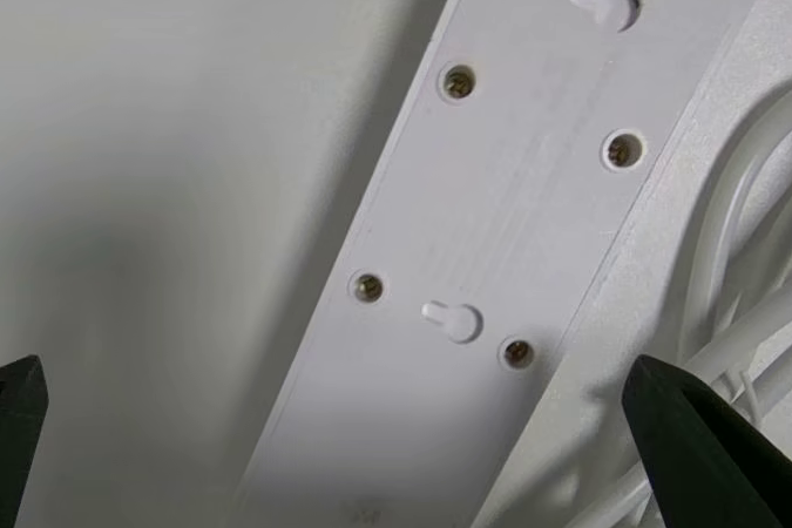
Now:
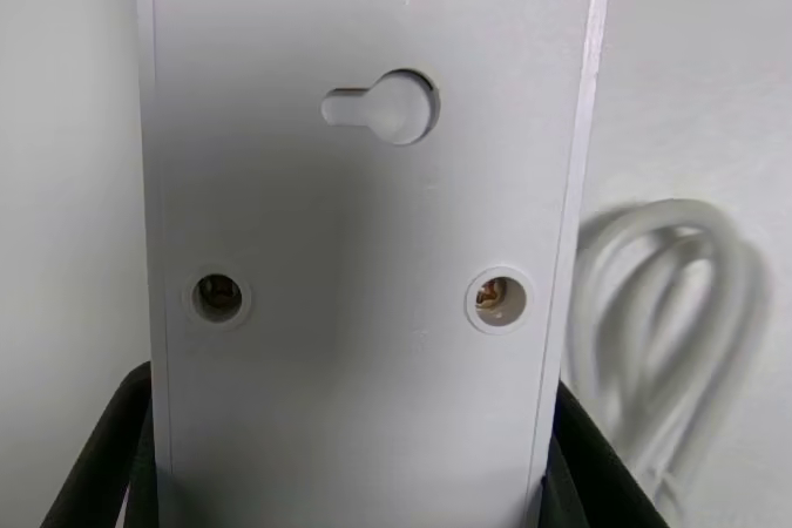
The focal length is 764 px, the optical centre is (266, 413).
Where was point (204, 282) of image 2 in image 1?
moved
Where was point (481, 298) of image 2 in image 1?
moved
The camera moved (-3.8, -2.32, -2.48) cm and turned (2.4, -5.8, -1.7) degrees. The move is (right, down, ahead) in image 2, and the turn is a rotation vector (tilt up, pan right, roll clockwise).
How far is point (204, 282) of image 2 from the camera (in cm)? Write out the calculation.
In image 1: it moved, so can't triangulate
Estimated depth ≈ 9.8 cm
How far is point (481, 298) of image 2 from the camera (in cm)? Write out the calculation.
In image 1: it moved, so can't triangulate
Estimated depth ≈ 9.8 cm
